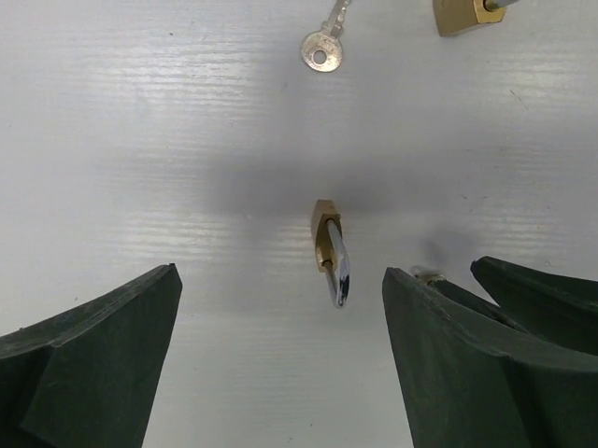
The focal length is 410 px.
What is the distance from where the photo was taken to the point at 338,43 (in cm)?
18.6

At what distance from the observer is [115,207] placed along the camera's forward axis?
8.18 inches

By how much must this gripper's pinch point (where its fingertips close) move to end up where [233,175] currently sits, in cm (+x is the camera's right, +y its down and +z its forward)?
(-2.7, -4.2, 5.5)

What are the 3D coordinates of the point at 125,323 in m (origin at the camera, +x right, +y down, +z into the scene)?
(-0.044, 0.025, 0.103)

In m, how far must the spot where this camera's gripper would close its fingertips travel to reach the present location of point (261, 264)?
0.073

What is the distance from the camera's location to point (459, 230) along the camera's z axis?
21.8 centimetres

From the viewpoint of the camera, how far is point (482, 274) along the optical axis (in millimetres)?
191

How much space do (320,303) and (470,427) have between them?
156 mm

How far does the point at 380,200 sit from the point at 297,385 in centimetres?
12.5

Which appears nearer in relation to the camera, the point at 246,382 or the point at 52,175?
the point at 52,175

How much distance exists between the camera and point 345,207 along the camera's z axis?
0.695 ft

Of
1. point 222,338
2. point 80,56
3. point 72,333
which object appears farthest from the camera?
point 222,338

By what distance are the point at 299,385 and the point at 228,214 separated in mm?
117

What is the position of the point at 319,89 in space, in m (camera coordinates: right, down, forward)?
(0.010, -0.064, 0.193)

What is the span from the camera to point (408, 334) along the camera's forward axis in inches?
4.57

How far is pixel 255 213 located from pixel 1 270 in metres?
0.143

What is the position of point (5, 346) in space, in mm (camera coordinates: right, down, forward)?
(-55, 23, 75)

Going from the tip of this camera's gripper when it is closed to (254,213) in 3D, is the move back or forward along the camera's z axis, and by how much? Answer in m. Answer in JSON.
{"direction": "forward", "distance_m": 0.062}

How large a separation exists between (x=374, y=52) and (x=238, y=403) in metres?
0.214

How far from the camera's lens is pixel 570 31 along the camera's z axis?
0.188m

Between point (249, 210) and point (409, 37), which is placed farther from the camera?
point (249, 210)

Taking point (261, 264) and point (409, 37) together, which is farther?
point (261, 264)

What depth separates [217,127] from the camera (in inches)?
7.74

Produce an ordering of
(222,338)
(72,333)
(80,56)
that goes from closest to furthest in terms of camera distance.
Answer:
1. (72,333)
2. (80,56)
3. (222,338)

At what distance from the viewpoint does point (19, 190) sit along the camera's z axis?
203mm

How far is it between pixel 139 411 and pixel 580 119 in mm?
230

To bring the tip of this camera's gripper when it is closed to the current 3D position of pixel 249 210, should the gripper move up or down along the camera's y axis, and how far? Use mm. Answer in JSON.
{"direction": "up", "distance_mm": 25}
